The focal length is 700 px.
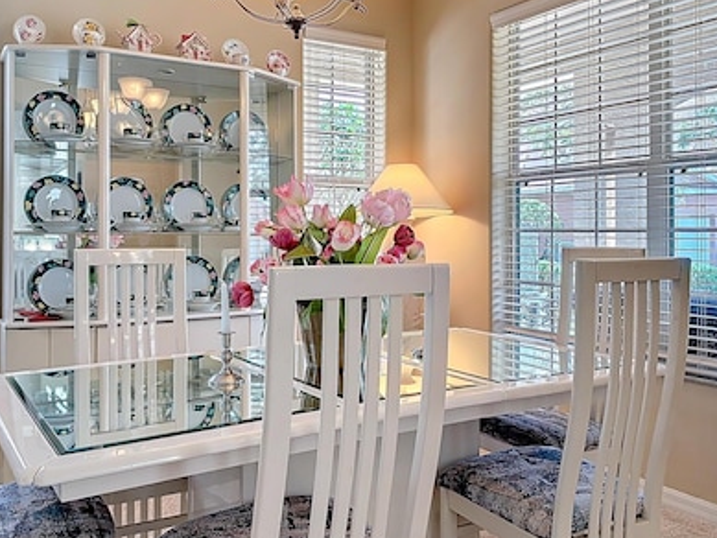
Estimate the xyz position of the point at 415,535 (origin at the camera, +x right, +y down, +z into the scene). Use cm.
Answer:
(11, 54, 145)

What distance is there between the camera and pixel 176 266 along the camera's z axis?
103 inches

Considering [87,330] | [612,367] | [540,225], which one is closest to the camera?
[612,367]

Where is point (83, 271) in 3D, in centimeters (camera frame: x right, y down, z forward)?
(-96, 1, 243)

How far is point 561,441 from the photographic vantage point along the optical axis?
7.85ft

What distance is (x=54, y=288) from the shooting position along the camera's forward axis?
315 centimetres

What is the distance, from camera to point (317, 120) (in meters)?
4.20

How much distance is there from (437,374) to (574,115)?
97.7 inches

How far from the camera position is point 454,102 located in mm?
4171

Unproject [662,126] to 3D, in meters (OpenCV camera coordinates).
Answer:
(1.33, -0.63, 3.06)

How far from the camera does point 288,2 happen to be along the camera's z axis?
2265 millimetres

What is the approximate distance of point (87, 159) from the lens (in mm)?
3171

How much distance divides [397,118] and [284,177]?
1069 millimetres

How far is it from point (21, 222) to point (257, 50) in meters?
1.59

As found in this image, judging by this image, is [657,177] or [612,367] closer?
[612,367]

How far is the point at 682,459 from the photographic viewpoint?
302 cm

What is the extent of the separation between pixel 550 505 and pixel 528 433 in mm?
666

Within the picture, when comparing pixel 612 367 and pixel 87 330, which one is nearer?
pixel 612 367

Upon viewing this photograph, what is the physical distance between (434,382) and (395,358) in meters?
0.13

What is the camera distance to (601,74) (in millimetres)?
3319

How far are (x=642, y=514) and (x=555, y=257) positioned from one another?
1.88 metres

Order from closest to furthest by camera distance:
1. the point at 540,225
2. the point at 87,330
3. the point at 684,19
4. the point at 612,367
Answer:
1. the point at 612,367
2. the point at 87,330
3. the point at 684,19
4. the point at 540,225
